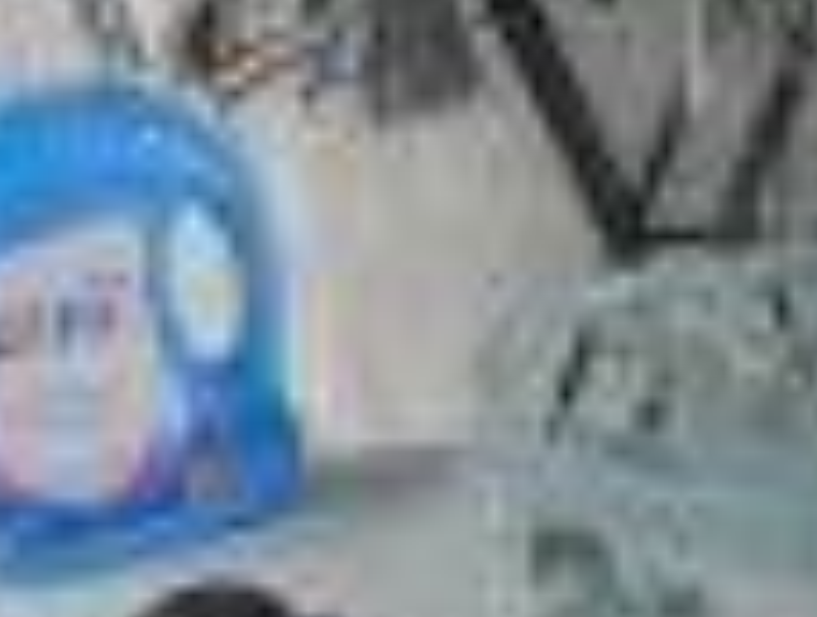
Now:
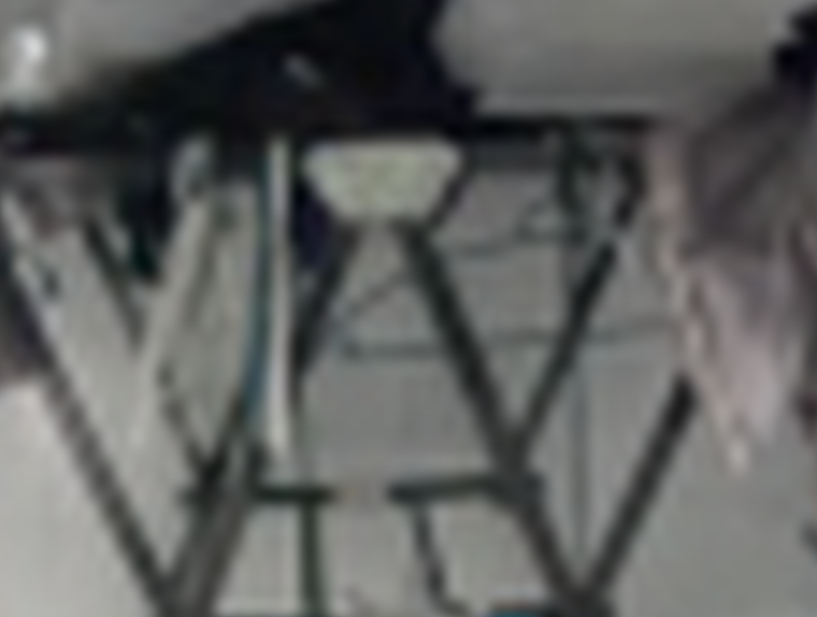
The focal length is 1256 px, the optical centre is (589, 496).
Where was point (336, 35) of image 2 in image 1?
out of view
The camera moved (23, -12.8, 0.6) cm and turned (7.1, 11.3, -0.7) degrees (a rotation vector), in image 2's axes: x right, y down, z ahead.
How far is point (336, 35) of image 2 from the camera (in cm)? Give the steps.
Match in image 1: out of view, so can't triangulate
Depth: about 116.1 cm
